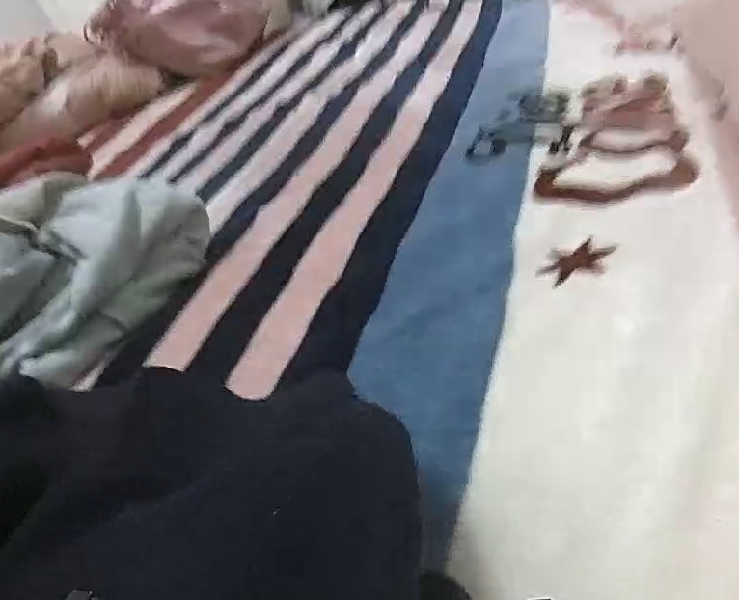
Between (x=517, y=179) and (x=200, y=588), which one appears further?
(x=517, y=179)

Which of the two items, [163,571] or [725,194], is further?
[725,194]

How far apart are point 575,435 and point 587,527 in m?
0.04

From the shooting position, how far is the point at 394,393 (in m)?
0.25

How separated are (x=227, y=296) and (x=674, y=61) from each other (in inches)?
18.06

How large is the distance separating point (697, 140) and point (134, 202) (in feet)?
1.23

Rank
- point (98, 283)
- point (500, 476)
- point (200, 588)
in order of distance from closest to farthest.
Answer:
1. point (200, 588)
2. point (500, 476)
3. point (98, 283)

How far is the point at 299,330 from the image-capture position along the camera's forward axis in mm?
304

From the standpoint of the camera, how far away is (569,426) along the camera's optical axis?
0.21m

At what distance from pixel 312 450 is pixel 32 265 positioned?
284 mm

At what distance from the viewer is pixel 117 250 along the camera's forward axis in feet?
1.13

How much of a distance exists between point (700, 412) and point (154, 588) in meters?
0.19

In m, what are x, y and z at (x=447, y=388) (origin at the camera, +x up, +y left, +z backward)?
(-0.036, -0.032, -0.243)

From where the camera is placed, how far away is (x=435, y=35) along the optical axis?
0.76m

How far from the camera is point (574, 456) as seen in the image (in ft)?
0.64

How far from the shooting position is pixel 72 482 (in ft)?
0.58

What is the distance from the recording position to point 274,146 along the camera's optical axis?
562mm

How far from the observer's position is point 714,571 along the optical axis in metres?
0.14

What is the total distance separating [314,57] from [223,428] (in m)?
0.77

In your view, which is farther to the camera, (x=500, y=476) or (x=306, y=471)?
(x=500, y=476)

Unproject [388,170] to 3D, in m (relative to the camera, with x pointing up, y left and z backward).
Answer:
(0.098, -0.015, -0.438)

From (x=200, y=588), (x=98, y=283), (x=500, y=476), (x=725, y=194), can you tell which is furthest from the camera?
(x=98, y=283)

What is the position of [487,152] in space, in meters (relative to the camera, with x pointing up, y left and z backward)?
(0.108, -0.085, -0.415)
